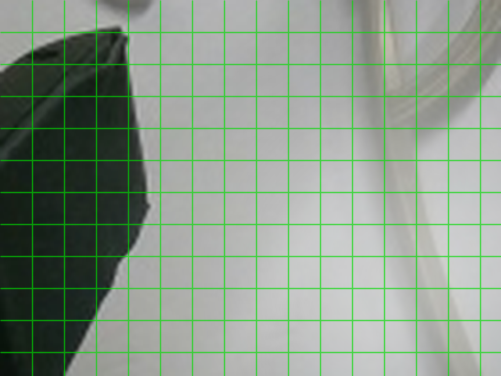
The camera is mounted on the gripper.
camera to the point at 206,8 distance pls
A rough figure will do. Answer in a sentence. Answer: In camera coordinates, the point at 206,8 has a depth of 23 cm.
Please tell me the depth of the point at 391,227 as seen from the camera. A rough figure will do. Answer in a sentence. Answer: Seen from the camera, the point at 391,227 lies at a depth of 21 cm.
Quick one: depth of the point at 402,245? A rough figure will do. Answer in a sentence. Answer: The range from the camera to the point at 402,245 is 21 cm.
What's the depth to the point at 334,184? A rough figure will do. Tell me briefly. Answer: The depth at the point at 334,184 is 21 cm.
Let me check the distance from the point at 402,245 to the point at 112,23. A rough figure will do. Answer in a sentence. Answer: The real-world distance between the point at 402,245 and the point at 112,23 is approximately 10 cm.
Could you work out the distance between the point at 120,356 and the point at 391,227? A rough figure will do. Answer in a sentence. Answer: The actual distance between the point at 120,356 and the point at 391,227 is close to 8 cm.
